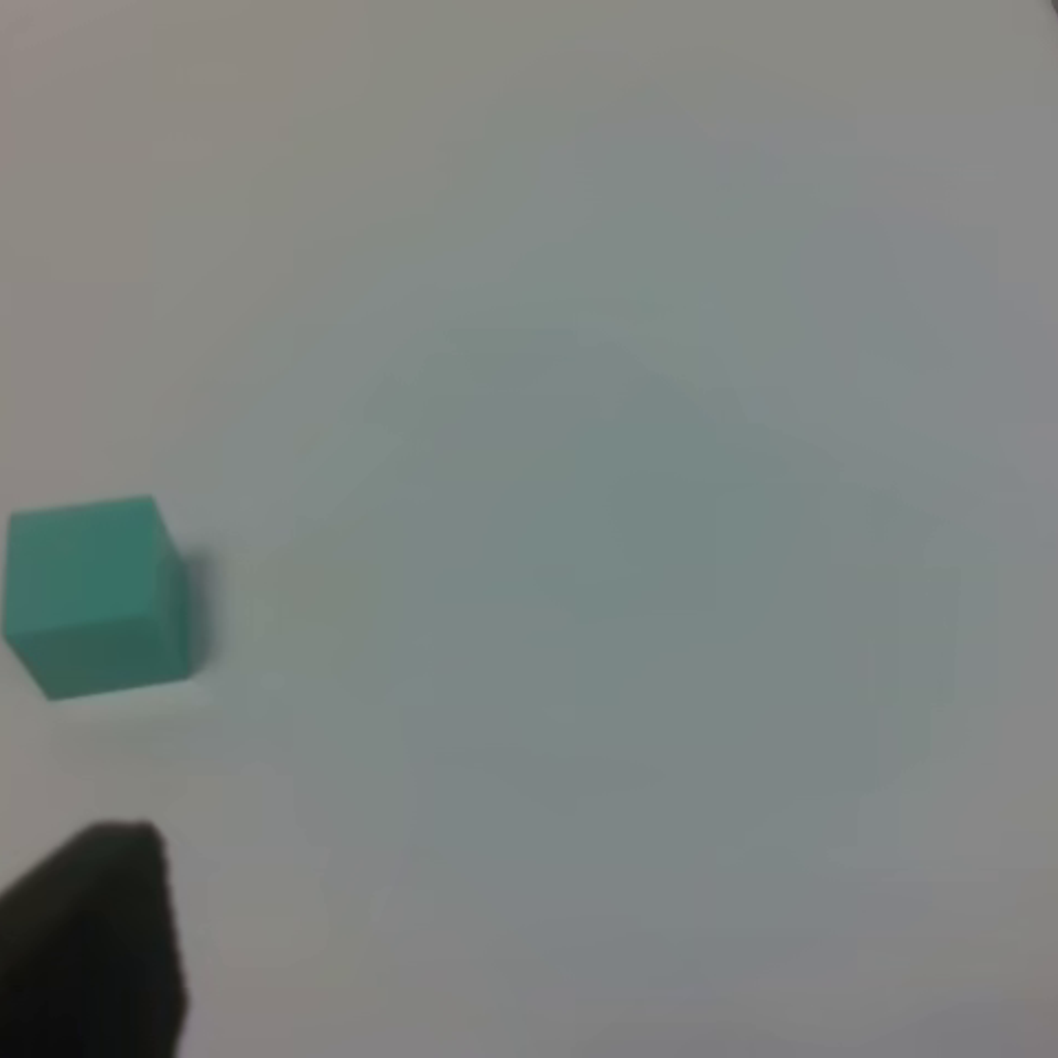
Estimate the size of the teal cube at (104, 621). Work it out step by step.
Real span ≈ 5.6 cm
Edges: (90, 503), (113, 691)
Span in pixels = √((113 - 90)² + (691 - 503)²) = 189 px
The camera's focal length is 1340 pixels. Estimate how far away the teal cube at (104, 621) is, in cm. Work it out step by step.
Depth = focal length × real span / span in pixels = 1340 × 5.6 / 189 = 39.7 cm
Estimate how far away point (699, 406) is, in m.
0.47
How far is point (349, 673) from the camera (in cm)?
40.8
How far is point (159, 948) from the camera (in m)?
0.11
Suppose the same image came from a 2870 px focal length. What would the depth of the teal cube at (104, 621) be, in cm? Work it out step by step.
Depth = focal length × real span / span in pixels = 2870 × 5.6 / 189 = 85.0 cm
